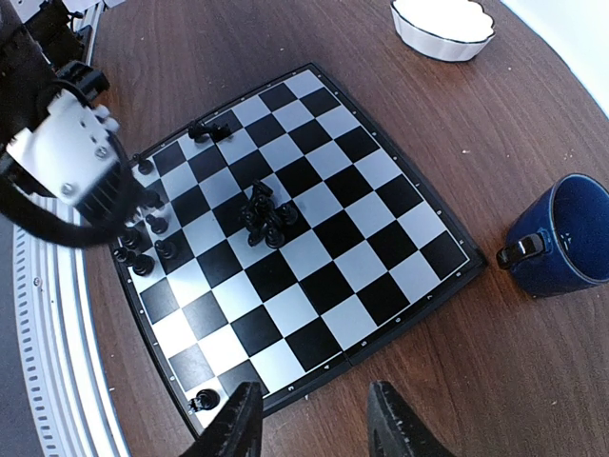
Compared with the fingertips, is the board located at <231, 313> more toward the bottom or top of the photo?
top

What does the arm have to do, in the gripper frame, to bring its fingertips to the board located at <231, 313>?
0.063 metres to the left / 0.074 metres down / 0.133 metres forward

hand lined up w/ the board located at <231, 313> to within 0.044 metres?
no

